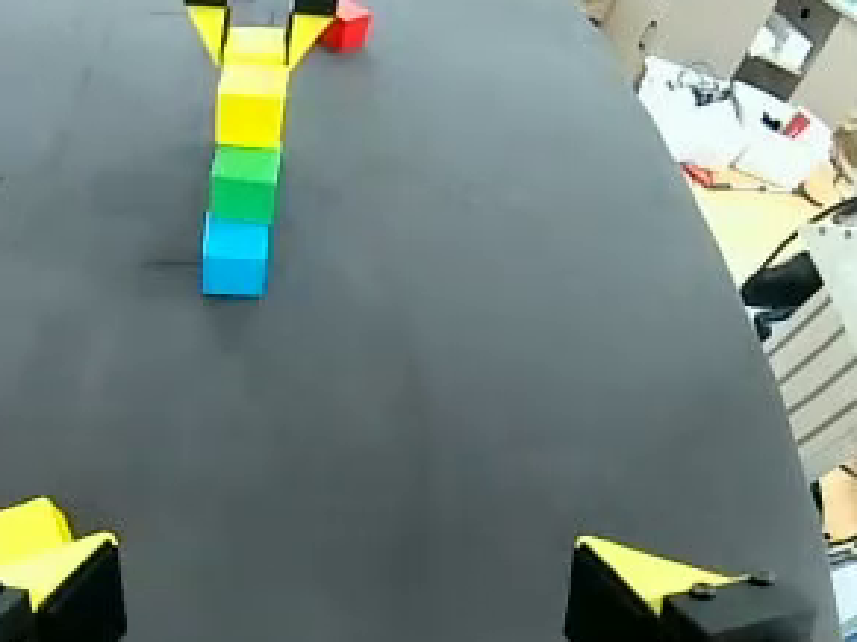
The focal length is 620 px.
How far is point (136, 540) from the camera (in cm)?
23.5
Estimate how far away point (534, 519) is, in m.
0.269
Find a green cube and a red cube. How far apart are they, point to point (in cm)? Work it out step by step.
Green cube: pixel (245, 175), depth: about 27.7 cm
Red cube: pixel (351, 25), depth: about 44.3 cm
Offset in the image plane: about 17.0 cm
Depth offset = 44.3 - 27.7 = 16.6 cm
Distance = sqrt(offset in the image plane^2 + depth offset^2) = sqrt(17.0^2 + 16.6^2) = 23.8 cm
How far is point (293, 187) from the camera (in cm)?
36.3
